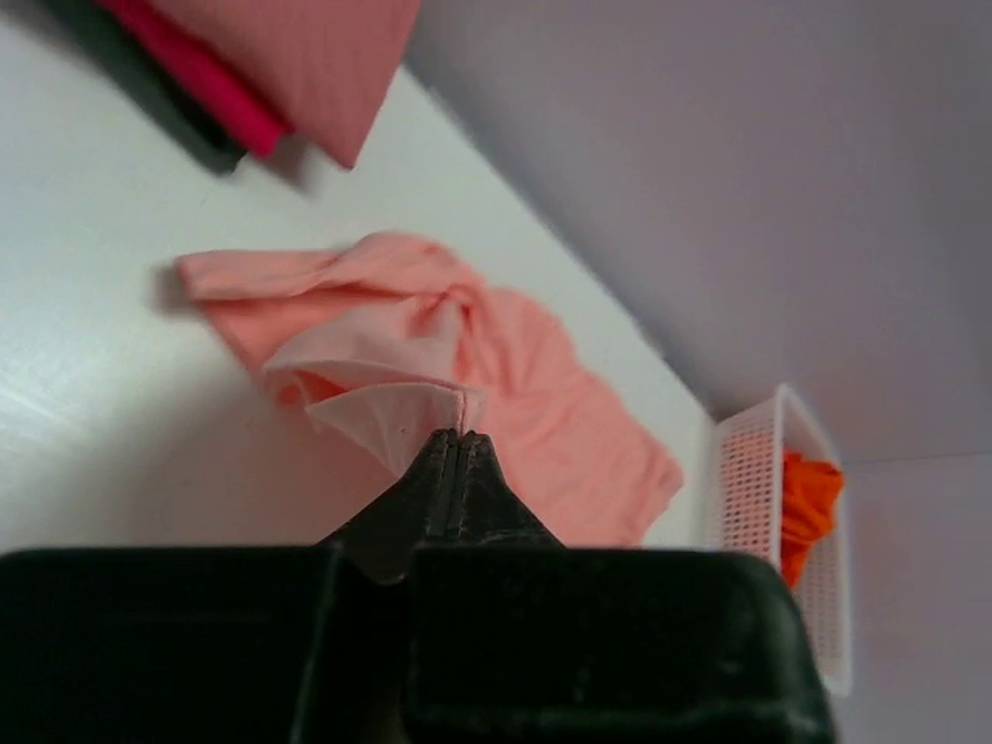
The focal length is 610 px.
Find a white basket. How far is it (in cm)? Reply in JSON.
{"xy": [752, 437], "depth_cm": 80.4}
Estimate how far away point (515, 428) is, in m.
0.517
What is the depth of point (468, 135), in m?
0.610
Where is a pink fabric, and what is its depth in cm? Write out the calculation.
Pixel: (250, 120)
Edges: (179, 82), (210, 50)
Size in pixels = √((210 − 179)² + (82 − 50)²) = 45 px
True size ≈ 2.6 cm
Depth = focal length × true size ÷ size in pixels = 610 × 2.6 ÷ 45 = 35.2 cm
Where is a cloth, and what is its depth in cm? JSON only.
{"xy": [338, 340], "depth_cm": 34.2}
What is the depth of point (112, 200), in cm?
34.9
